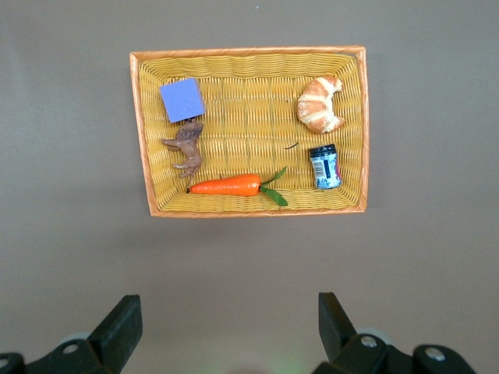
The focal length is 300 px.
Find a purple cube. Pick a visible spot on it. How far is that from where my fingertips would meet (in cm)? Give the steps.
Where the fingertips would meet: at (231, 298), depth ≈ 16.4 cm
Purple cube: at (182, 99), depth ≈ 49.5 cm
Forward = object depth - fingertip depth = 49.5 - 16.4 = 33.1 cm
Right of the fingertips ≈ -10.2 cm
Down from the fingertips ≈ -20.6 cm
Distance = √(forward² + right² + down²) = √(33.1² + (-10.2)² + (-20.6)²) = 40.3 cm
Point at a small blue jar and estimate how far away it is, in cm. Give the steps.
Position in the image: (323, 156)
Edge pixels: (321, 146), (330, 188)
Size in pixels = √((330 - 321)² + (188 - 146)²) = 43 px
True size ≈ 7.7 cm
Depth = focal length × true size / size in pixels = 300 × 7.7 / 43 = 53.7 cm
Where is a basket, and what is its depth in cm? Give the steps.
Position in the image: (252, 87)
Edge pixels: (139, 136), (368, 128)
Size in pixels = √((368 - 139)² + (136 - 128)²) = 229 px
True size ≈ 39.2 cm
Depth = focal length × true size / size in pixels = 300 × 39.2 / 229 = 51.4 cm
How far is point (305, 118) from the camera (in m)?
0.54
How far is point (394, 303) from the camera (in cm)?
63.0
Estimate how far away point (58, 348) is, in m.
0.10
